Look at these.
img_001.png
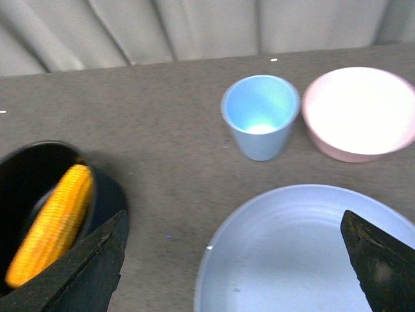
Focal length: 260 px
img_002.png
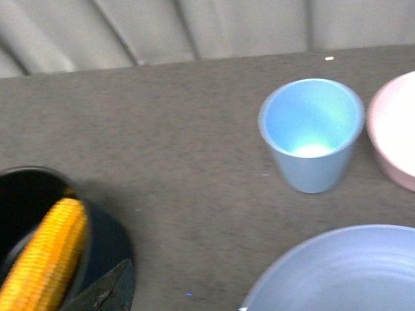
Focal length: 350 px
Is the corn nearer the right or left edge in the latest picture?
Left.
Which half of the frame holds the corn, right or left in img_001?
Left.
